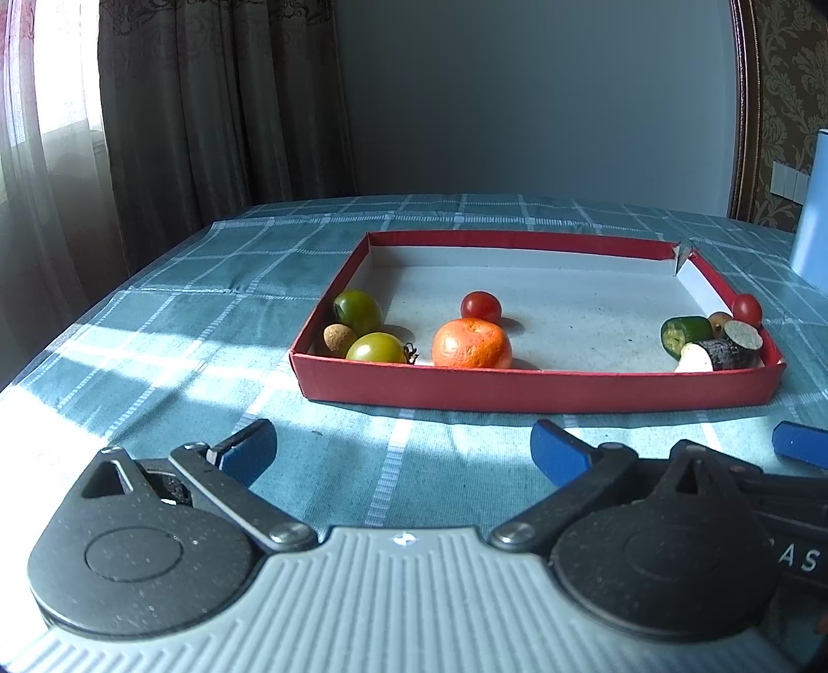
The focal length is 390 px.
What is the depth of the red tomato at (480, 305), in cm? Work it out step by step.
True size ≈ 2.8 cm
Endpoints: (461, 302), (501, 309)
Size in pixels = √((501 - 461)² + (309 - 302)²) = 41 px
Distance = focal length · true size / size in pixels = 390 · 2.8 / 41 = 26.6 cm
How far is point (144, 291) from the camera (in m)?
0.366
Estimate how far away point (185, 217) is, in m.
0.761
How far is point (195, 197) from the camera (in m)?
0.764
